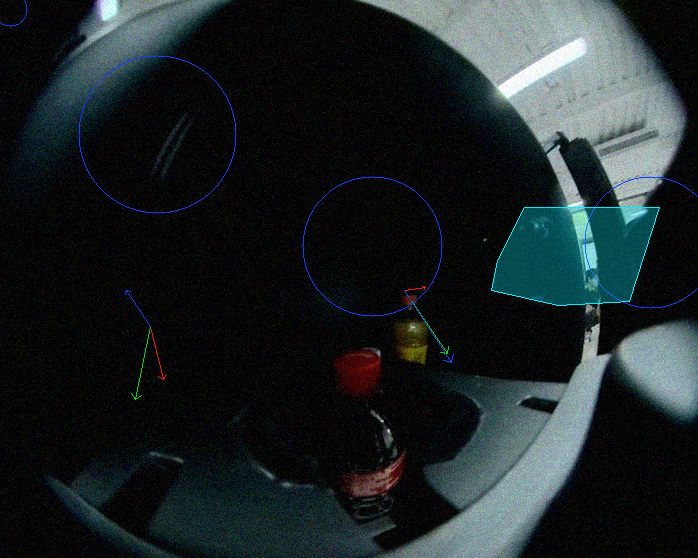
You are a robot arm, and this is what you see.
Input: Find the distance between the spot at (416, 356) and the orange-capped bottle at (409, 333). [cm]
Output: My estimate is 4.1 centimetres.
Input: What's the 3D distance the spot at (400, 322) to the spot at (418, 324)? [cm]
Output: About 3.1 centimetres apart.
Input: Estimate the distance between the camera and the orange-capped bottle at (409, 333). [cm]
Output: Estimated at 26.0 centimetres.
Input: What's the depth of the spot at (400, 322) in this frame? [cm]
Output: The camera is 27.2 centimetres from the spot at (400, 322).
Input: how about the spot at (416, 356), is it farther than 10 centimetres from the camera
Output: yes
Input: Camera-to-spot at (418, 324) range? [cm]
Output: It's 26.7 centimetres away.
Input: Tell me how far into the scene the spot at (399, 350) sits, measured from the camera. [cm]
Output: Estimated at 26.1 centimetres.
